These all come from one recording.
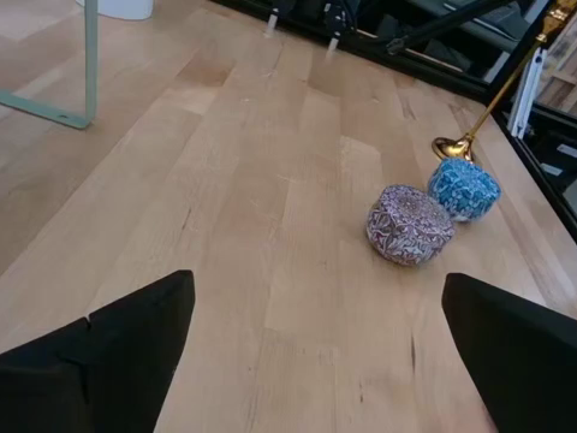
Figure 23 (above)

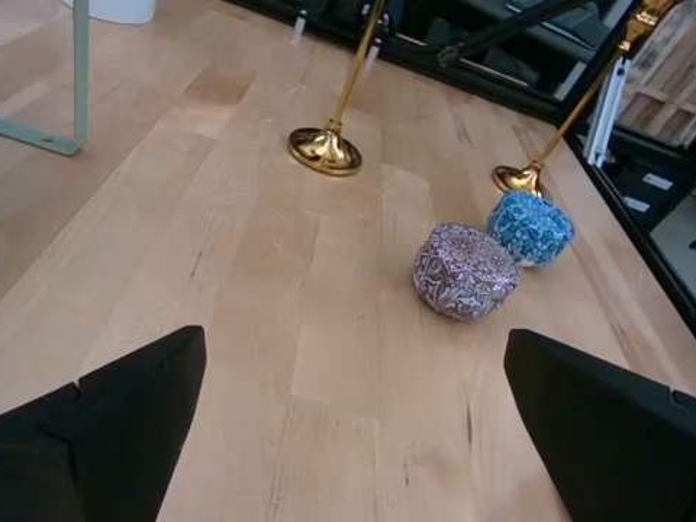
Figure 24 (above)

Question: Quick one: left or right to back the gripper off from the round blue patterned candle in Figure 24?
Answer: Left.

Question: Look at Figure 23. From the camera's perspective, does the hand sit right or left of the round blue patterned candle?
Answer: Left.

